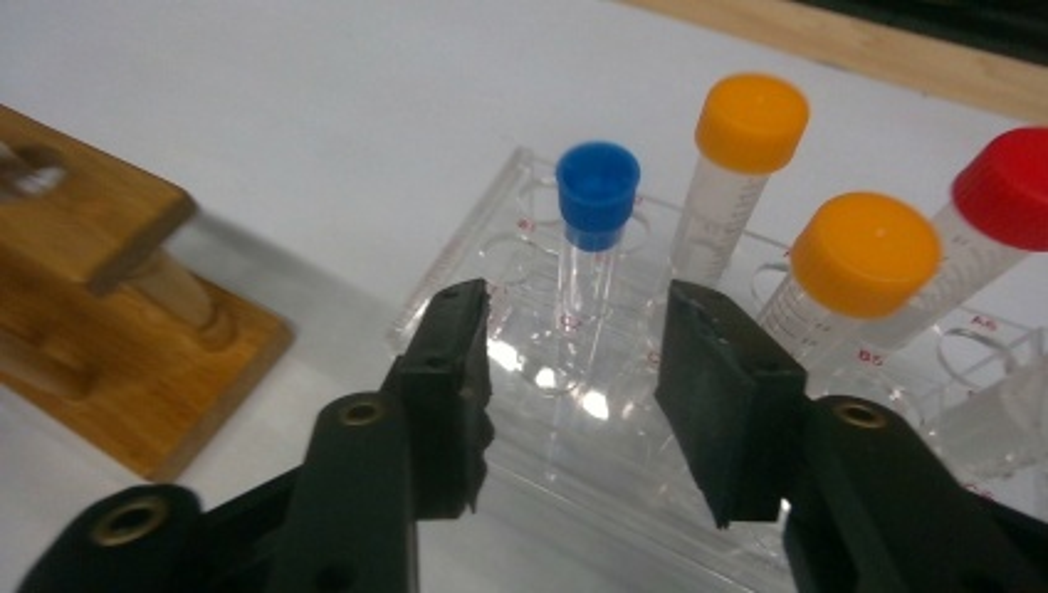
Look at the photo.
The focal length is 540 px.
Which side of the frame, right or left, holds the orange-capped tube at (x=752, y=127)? right
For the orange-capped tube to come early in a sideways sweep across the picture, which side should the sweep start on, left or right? right
